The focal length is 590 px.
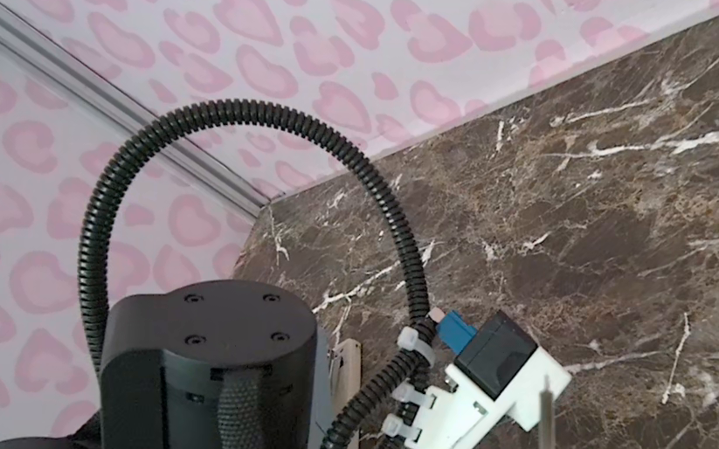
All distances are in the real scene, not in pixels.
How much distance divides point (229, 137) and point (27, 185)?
23.2 centimetres

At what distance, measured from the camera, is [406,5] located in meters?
0.618

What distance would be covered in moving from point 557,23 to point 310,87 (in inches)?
12.62

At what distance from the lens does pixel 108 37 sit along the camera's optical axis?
85.7 centimetres

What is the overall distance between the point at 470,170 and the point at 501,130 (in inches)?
1.89

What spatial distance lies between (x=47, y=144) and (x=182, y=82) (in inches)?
7.23

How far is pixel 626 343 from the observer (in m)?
0.335

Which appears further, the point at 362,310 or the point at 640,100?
the point at 362,310

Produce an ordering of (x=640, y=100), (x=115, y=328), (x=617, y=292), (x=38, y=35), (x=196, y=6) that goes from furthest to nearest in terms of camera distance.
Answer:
(x=38, y=35) → (x=196, y=6) → (x=640, y=100) → (x=617, y=292) → (x=115, y=328)

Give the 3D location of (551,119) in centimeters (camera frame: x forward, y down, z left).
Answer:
(52.6, -9.1, -17.5)

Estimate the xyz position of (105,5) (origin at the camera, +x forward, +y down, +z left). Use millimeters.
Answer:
(807, -217, 258)

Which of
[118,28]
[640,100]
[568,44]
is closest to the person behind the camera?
[640,100]

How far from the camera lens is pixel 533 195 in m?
0.489

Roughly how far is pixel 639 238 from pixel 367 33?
0.390m

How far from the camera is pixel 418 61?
0.665 m

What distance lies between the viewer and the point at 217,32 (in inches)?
30.19

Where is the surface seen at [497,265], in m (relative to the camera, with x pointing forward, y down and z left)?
(0.477, 0.031, -0.114)

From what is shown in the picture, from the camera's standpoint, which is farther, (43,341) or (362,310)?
(43,341)

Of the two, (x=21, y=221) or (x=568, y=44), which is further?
(x=21, y=221)

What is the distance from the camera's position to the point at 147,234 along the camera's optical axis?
94.7 cm

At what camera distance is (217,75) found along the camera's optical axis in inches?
32.59

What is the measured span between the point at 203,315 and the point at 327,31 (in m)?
0.502

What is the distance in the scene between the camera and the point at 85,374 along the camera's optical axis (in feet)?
2.841
